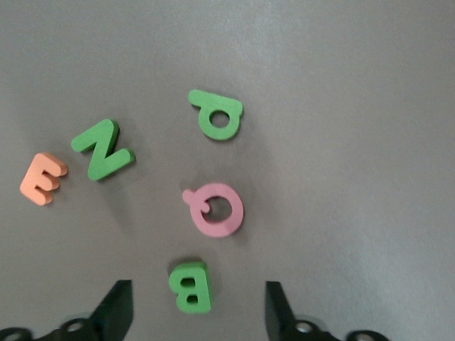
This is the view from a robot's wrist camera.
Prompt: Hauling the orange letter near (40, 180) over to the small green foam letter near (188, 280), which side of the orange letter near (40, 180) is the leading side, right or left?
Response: right

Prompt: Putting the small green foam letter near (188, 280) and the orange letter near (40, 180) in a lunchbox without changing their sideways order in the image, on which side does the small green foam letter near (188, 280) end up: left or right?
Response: right

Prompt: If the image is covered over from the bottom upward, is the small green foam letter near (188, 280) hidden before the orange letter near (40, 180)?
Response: yes

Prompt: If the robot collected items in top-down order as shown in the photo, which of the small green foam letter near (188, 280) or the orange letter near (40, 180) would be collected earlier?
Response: the orange letter

